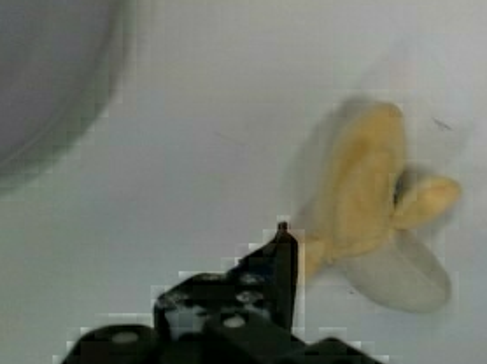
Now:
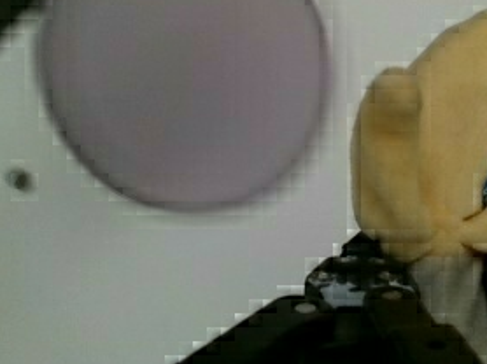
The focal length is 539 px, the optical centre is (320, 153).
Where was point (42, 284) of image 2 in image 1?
out of view
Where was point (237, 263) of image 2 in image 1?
out of view
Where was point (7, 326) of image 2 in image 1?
out of view
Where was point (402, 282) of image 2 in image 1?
on the gripper
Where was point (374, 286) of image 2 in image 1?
on the gripper
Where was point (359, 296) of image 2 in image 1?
on the gripper
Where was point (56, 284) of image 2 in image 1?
out of view
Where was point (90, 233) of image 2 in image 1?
out of view
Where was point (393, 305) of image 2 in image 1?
on the gripper
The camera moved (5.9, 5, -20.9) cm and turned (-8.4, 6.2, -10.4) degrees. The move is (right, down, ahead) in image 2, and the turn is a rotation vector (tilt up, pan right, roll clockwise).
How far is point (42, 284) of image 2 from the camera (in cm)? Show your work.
Same point in image 1: out of view, so can't triangulate
Estimated depth ≈ 45.6 cm
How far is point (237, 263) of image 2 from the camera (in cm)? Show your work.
Same point in image 1: out of view, so can't triangulate
Estimated depth ≈ 46.1 cm
